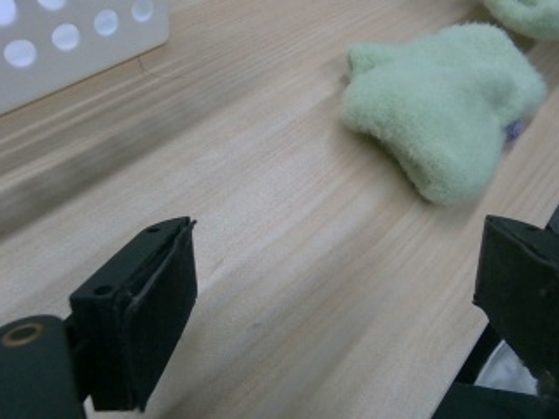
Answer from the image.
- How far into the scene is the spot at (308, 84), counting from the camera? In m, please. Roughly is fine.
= 0.18
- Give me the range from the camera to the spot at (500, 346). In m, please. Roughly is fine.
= 0.22
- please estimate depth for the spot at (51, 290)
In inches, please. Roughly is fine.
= 4
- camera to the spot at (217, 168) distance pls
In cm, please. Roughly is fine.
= 14
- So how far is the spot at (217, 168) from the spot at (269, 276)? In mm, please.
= 46
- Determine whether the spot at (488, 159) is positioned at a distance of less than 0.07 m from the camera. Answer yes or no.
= No
